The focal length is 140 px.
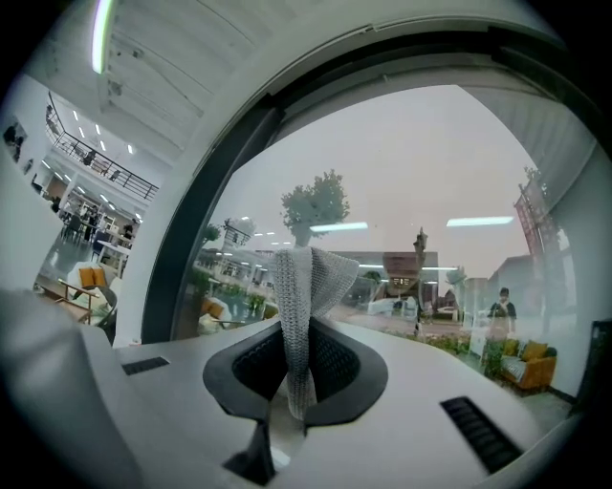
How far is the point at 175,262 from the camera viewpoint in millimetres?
466

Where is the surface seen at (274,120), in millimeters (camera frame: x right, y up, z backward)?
(-222, 922, -879)

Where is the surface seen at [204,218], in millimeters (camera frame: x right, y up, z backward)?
(-448, 113, -565)

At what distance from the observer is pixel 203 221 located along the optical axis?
562mm

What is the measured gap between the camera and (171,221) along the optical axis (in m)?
0.46

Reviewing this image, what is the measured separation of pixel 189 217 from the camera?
51.6 cm

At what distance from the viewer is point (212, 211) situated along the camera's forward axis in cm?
59.6

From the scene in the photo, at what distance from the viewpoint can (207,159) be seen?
1.839ft

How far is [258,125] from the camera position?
2.563 ft

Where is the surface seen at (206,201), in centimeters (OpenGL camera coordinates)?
(-44.9, 18.9, -57.1)

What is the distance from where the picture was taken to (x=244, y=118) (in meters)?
0.70

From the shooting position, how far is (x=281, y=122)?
0.92 m
